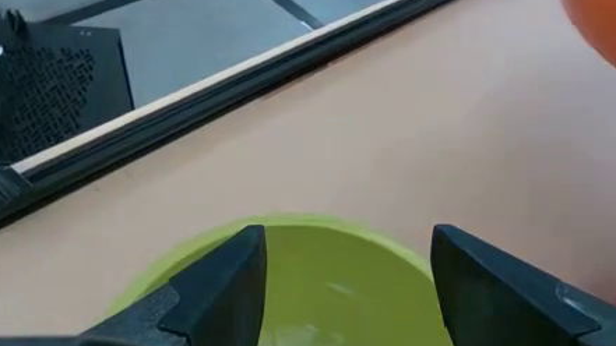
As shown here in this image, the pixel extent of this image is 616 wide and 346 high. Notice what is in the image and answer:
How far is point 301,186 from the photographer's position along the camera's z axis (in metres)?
0.361

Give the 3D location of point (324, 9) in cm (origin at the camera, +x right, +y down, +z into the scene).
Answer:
(7.9, -77.4, 212.6)

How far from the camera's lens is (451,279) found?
0.094 m

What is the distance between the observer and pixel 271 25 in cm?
197.9

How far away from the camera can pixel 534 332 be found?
0.066m

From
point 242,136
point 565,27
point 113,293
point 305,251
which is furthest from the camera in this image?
point 565,27

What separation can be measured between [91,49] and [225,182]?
650 mm

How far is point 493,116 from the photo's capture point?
1.471 feet

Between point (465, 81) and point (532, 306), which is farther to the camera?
point (465, 81)

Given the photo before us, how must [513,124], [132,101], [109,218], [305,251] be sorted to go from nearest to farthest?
[305,251]
[109,218]
[513,124]
[132,101]

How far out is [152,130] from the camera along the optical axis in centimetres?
35.6

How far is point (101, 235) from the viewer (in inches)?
12.25

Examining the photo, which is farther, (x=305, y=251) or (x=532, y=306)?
(x=305, y=251)

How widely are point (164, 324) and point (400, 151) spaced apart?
0.356m

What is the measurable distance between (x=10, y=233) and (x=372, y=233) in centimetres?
24.2

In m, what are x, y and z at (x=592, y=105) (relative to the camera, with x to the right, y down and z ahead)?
(0.308, -0.073, 0.485)

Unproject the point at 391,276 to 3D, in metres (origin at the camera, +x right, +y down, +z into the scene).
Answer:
(0.045, 0.056, 0.244)

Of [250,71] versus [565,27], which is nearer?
[250,71]

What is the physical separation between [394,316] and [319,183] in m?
0.140

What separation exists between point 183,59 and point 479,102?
150.3 cm

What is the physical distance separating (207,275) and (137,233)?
0.260m

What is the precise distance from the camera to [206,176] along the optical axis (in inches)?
13.89

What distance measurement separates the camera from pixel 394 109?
432 mm
